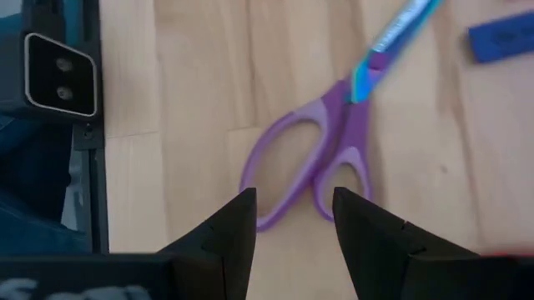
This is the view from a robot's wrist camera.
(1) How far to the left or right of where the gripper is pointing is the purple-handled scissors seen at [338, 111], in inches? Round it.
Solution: The off-center distance of the purple-handled scissors seen at [338, 111] from the gripper centerline is 1 in right.
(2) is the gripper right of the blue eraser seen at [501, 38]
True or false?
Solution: False
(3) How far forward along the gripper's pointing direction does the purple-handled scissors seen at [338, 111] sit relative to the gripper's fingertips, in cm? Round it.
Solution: In the gripper's forward direction, the gap from the tips to the purple-handled scissors seen at [338, 111] measures 6 cm.
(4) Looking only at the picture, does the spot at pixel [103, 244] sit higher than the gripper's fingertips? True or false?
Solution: False.
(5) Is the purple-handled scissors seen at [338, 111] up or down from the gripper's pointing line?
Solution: To aim directly at the purple-handled scissors seen at [338, 111], the end effector must shift, in its own frame, up.
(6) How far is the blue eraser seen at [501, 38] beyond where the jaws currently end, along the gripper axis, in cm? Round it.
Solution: The gripper's remaining advance to be level with the blue eraser seen at [501, 38] is 6 cm.
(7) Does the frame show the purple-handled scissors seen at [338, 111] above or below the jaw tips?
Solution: In the frame, the purple-handled scissors seen at [338, 111] is above the jaw tips.
